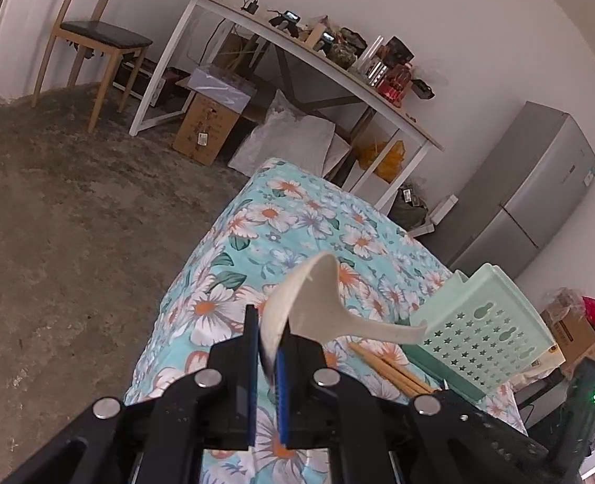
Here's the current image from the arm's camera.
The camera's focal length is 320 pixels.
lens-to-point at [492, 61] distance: 1885 millimetres
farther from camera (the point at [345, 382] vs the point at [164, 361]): The point at [164, 361]
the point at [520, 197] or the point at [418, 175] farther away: The point at [418, 175]
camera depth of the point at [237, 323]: 236 millimetres
